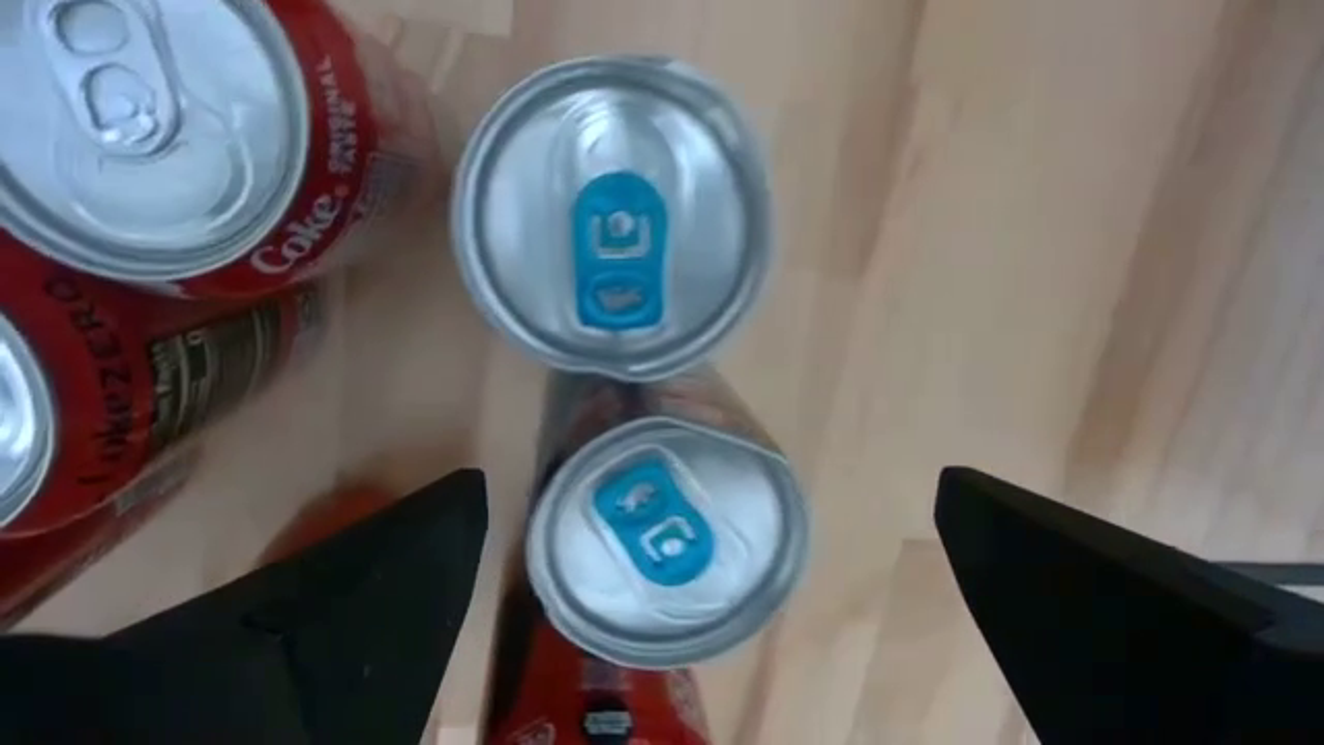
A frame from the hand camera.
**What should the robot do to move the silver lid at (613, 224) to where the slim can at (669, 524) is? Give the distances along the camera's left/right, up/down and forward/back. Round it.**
Right 1 cm, then down 5 cm, then forward 1 cm.

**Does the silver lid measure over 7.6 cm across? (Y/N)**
N.

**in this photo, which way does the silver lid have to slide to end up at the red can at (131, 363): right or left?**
Left.

